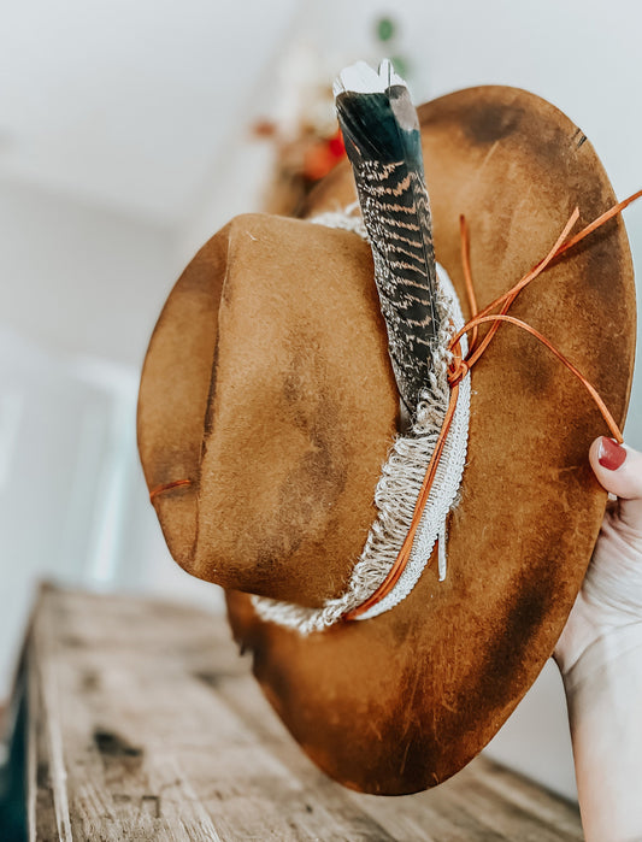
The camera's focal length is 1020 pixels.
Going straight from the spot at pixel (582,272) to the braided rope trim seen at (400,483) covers 136 millimeters.
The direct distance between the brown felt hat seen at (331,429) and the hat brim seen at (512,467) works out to 92 millimeters.
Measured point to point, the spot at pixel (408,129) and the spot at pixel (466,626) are 237 millimeters apart.
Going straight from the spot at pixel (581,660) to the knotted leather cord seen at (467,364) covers 168 millimeters.
